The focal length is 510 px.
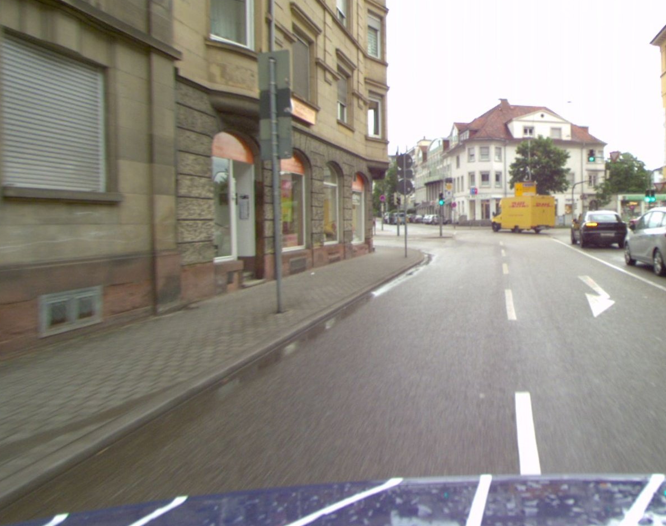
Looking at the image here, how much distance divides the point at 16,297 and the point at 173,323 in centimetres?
248

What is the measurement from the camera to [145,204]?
872cm

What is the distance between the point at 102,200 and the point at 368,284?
5.94 metres

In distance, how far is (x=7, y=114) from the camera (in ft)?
22.7

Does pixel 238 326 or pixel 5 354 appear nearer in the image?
pixel 5 354

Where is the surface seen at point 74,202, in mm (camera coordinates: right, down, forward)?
(-3084, -818, 7759)

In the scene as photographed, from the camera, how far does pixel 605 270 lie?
12.4 meters

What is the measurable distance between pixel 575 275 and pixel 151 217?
30.8 feet

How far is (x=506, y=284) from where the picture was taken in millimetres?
11208

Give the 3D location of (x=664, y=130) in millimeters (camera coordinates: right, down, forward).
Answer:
(22815, -9146, 30133)

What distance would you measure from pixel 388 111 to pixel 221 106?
1225 centimetres

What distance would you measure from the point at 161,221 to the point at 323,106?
810 centimetres

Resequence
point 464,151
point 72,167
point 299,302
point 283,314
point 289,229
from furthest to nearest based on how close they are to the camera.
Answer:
point 464,151 → point 289,229 → point 299,302 → point 283,314 → point 72,167

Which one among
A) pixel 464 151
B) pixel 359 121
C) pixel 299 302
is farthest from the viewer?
pixel 464 151

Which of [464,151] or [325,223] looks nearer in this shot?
[325,223]

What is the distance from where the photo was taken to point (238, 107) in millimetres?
10341

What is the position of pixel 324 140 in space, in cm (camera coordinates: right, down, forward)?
(-10, -366, 1559)

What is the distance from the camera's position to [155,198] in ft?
29.0

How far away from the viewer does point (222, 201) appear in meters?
12.5

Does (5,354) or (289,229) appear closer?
(5,354)

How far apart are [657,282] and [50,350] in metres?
10.6

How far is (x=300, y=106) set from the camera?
1415cm

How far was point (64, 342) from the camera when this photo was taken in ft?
24.5
